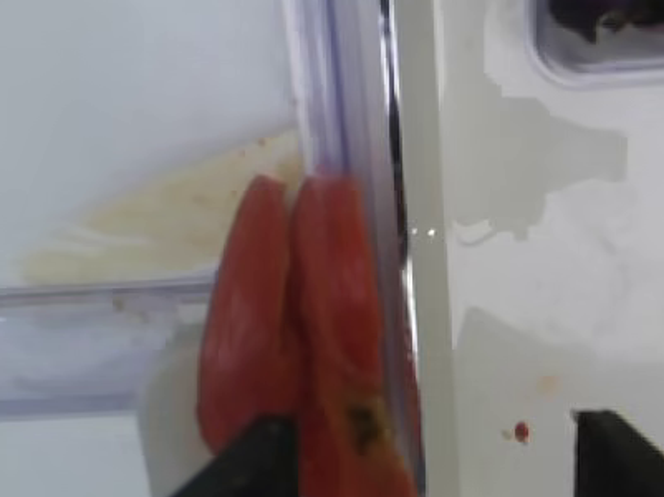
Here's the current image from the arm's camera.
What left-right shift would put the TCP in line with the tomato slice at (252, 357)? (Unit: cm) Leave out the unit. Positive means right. -3
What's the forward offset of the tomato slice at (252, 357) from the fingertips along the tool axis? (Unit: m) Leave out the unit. 0.03
